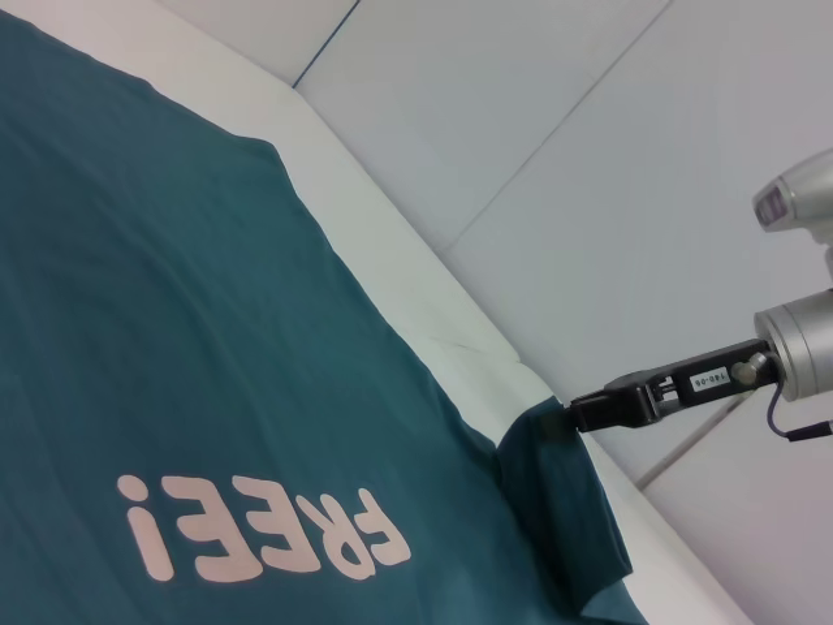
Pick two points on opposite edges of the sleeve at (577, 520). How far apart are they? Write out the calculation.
True span ≈ 5.9 cm
Edges: (533, 543), (608, 505)
Span in the image = sqrt((608 - 533)^2 + (543 - 505)^2) = 84 px
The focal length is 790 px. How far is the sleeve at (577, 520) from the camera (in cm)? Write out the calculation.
Distance from the camera = focal length * true span / span in the image = 790 * 5.9 / 84 = 55.5 cm
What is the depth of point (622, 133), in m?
0.910
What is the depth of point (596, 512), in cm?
51.7
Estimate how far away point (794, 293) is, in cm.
79.9
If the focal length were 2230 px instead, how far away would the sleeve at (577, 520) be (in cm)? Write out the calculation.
Distance from the camera = focal length * true span / span in the image = 2230 * 5.9 / 84 = 156.6 cm
